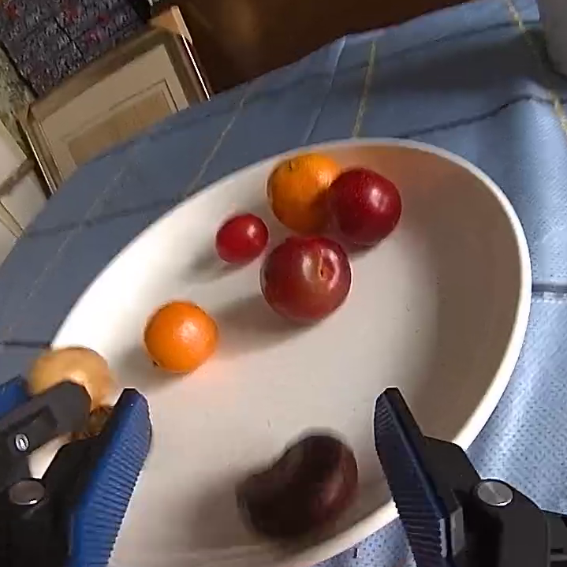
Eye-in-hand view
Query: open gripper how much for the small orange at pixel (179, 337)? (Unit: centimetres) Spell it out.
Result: four centimetres
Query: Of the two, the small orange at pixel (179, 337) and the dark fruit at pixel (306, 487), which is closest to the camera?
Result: the dark fruit
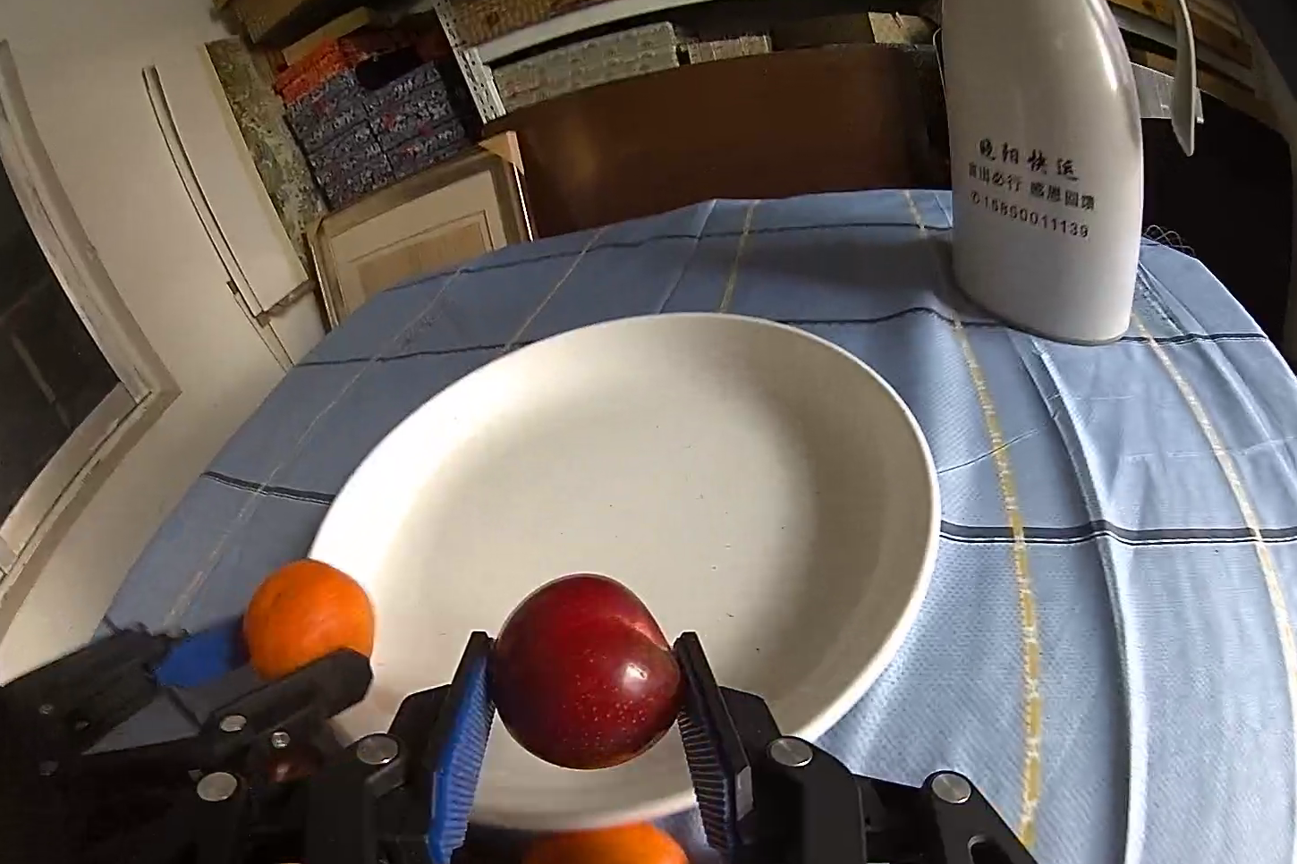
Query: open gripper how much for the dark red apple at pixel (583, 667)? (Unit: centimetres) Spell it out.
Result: four centimetres
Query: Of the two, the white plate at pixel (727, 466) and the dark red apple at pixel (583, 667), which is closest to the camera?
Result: the dark red apple
